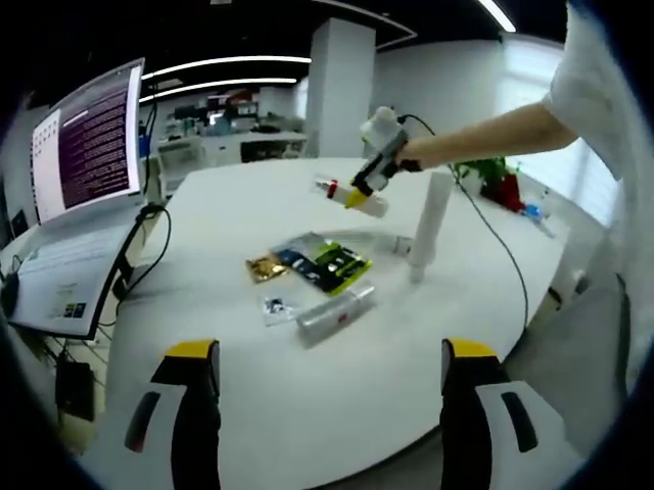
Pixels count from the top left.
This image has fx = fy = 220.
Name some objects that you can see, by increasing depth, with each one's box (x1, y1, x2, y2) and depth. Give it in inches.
- white cylindrical tube: [296, 281, 375, 340]; 9.8 in
- small white packet: [261, 296, 298, 327]; 11.3 in
- white cylindrical tube: [408, 173, 454, 283]; 12.8 in
- gold snack packet: [245, 254, 288, 284]; 13.8 in
- white bottle: [314, 178, 388, 218]; 16.9 in
- green potted plant: [454, 157, 509, 195]; 31.8 in

